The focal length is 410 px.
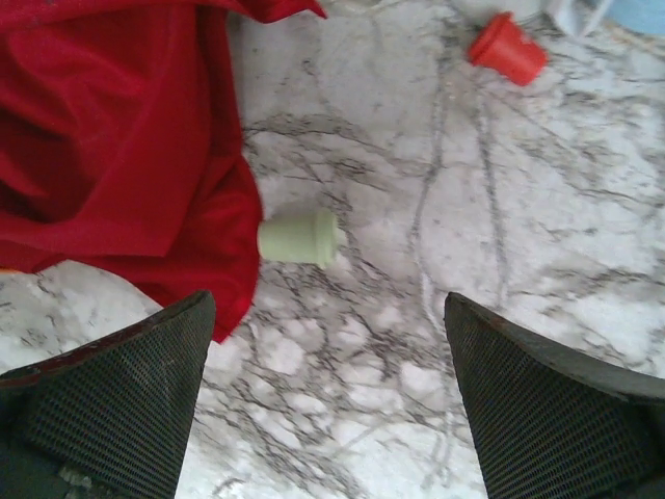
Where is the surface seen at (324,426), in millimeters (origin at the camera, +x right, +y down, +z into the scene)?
(-5, 106, 245)

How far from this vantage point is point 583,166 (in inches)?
10.64

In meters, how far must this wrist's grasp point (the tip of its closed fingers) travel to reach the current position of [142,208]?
0.100

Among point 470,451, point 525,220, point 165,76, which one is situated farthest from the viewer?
point 525,220

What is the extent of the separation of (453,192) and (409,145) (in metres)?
0.043

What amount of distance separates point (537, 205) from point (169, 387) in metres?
0.246

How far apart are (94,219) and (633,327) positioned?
0.313 m

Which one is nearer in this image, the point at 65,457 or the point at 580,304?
the point at 65,457

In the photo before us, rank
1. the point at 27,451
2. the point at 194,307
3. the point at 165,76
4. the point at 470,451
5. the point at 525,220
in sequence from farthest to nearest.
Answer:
the point at 525,220 → the point at 470,451 → the point at 165,76 → the point at 194,307 → the point at 27,451

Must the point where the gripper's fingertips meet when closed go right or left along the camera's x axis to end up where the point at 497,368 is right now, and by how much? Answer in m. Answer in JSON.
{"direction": "right", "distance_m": 0.047}

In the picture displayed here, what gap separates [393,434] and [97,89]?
10.14 inches

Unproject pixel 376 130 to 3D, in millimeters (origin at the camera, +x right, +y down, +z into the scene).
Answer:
(30, -80, 271)

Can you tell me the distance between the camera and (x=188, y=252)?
0.238 meters

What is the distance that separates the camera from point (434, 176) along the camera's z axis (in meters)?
0.268

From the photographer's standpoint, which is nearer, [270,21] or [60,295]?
[60,295]

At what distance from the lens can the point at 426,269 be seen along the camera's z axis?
0.259m

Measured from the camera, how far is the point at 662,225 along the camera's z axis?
265 millimetres

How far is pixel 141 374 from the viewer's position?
0.097 meters

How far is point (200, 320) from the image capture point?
0.444 ft

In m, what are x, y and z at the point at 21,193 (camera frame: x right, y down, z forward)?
(-0.145, -0.027, 0.188)

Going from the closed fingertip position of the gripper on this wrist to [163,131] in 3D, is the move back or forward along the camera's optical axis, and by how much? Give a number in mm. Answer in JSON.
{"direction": "forward", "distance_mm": 43}

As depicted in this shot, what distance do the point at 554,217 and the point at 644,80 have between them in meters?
0.121

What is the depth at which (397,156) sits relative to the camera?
269 mm

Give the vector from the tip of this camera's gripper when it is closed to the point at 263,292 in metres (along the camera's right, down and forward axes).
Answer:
(-0.037, 0.008, 0.105)

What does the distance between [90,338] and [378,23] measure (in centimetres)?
28.2

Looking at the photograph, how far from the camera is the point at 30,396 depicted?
0.063 metres

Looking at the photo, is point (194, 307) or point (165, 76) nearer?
point (194, 307)
